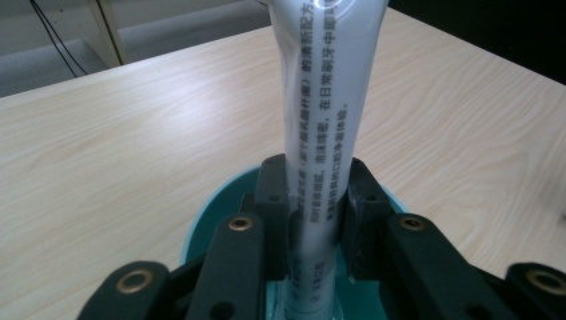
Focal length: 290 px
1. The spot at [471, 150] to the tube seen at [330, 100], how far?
29cm
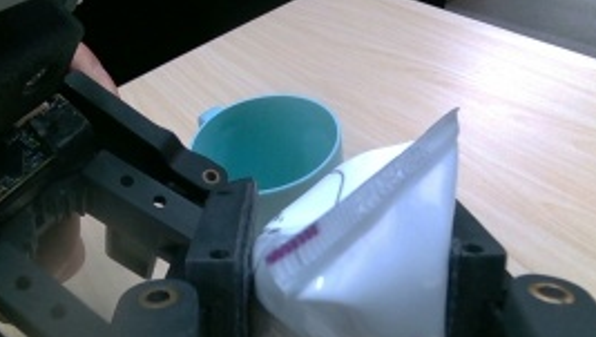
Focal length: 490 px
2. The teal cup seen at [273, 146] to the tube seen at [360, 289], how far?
25cm
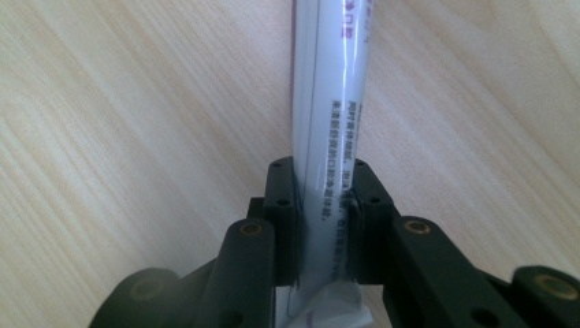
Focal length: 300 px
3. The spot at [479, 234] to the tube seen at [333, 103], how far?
9cm
